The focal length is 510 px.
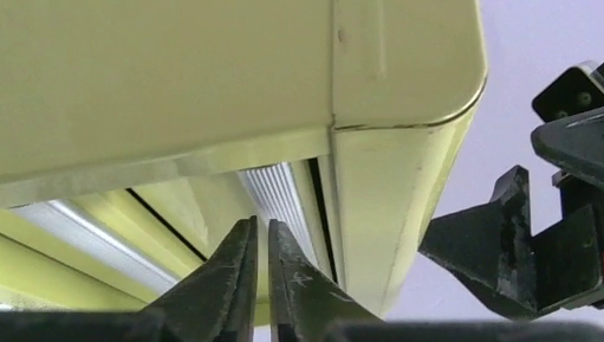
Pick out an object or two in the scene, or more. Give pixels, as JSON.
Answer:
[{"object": "silver drawer handle", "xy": [285, 189]}]

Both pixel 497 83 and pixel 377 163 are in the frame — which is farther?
pixel 497 83

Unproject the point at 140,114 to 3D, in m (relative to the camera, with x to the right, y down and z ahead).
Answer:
(-0.032, -0.011, 0.097)

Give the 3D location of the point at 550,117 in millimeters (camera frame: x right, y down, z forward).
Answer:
(159, -34, 336)

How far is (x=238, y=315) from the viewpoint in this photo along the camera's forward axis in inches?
3.20

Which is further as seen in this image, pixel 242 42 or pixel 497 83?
pixel 497 83

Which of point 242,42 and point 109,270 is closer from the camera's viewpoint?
point 242,42

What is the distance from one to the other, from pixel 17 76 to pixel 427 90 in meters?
0.085

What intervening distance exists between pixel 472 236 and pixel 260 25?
0.711ft

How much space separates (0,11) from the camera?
0.114 m

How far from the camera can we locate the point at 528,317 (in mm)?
277

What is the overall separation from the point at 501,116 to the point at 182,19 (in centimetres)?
46.6

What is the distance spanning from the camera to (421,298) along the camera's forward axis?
52.9cm

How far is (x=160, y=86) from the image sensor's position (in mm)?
98

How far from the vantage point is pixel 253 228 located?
0.129 meters

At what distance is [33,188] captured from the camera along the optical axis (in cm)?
10.1

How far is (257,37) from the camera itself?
97 mm

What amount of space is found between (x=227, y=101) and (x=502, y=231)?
0.786 ft
